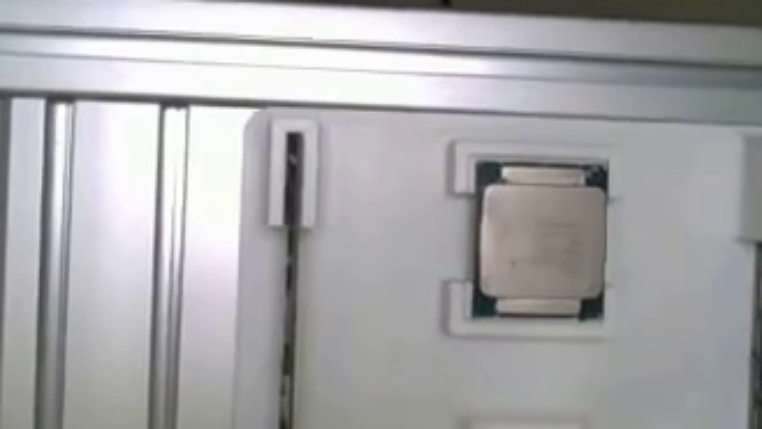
the square silver processor chip at (540, 228) distance from viewpoint:
29.9 centimeters
the square silver processor chip at (540, 228) est. width:
4.2 centimeters
